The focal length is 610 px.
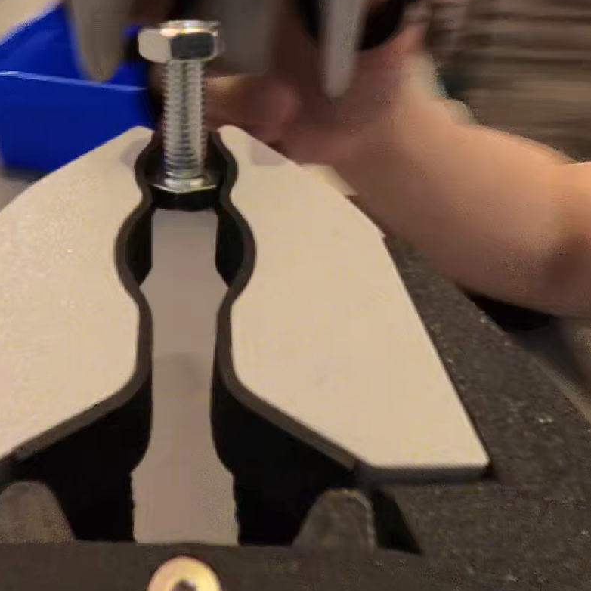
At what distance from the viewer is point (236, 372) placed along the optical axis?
3.00 inches

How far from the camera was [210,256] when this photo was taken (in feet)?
1.559

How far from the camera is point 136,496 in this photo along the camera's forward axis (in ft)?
1.082

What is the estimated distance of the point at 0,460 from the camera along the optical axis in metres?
0.063

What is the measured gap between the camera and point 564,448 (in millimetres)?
77
